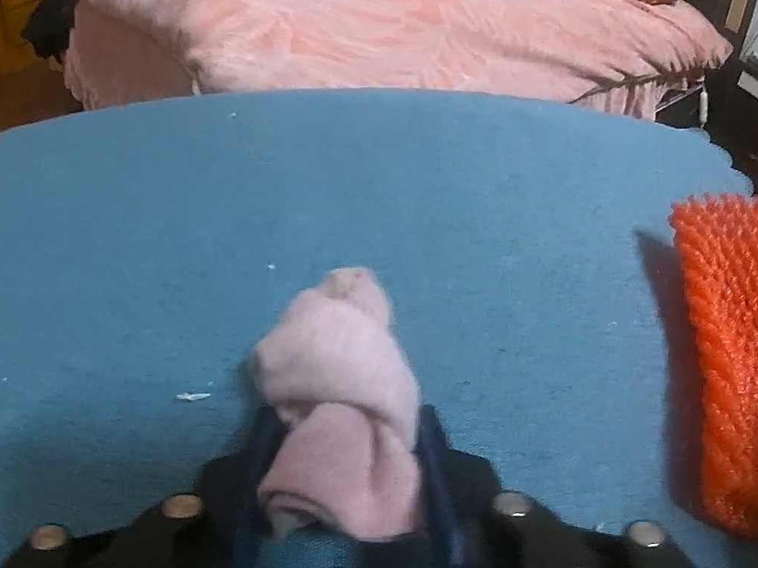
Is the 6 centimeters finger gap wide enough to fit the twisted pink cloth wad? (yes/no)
yes
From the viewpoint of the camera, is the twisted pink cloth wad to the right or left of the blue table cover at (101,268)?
right
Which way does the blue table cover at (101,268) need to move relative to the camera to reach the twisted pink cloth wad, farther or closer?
closer
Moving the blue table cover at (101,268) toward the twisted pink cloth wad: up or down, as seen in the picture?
down
